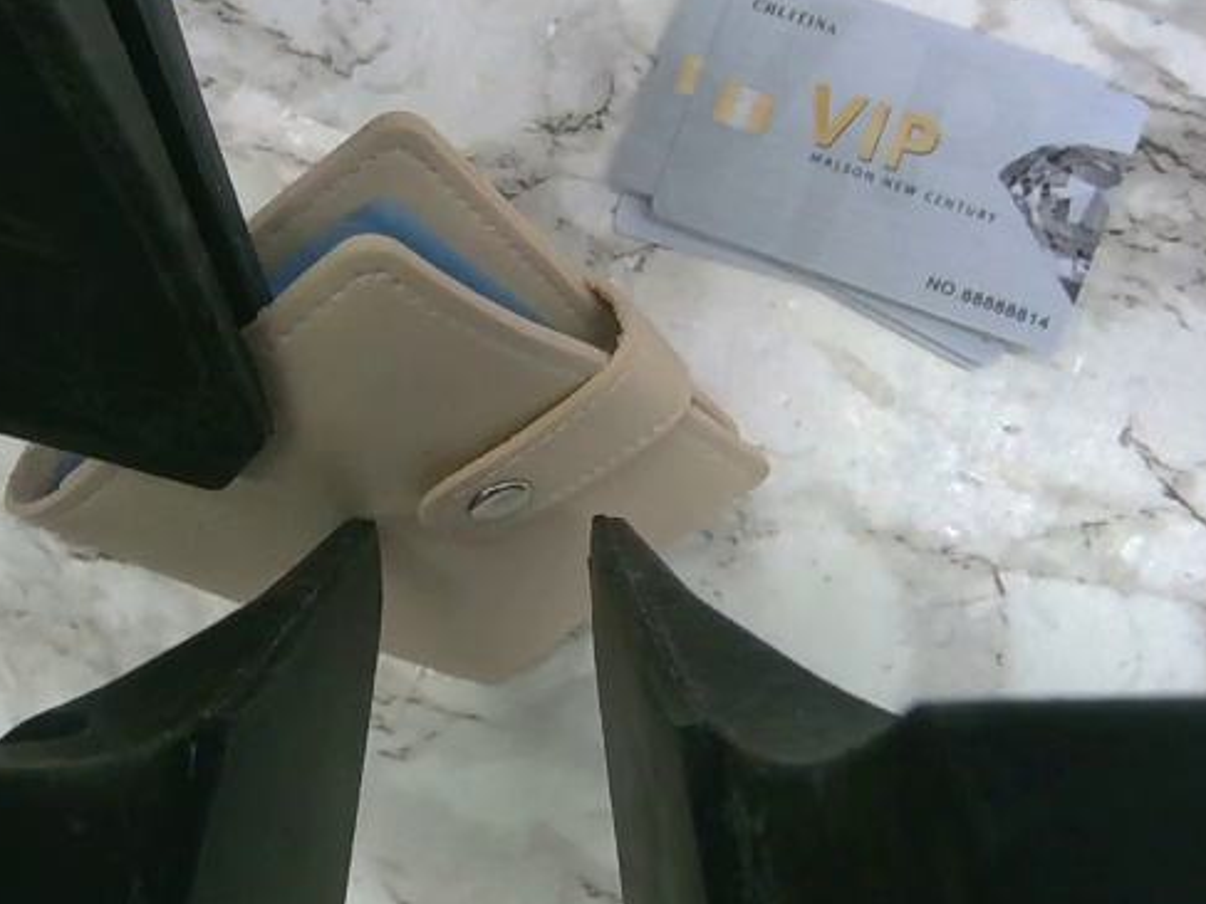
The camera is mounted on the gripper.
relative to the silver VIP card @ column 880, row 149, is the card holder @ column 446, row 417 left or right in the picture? left
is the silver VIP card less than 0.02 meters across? no
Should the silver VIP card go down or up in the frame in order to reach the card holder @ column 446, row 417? down
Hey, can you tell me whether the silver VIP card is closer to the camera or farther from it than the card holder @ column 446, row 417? farther
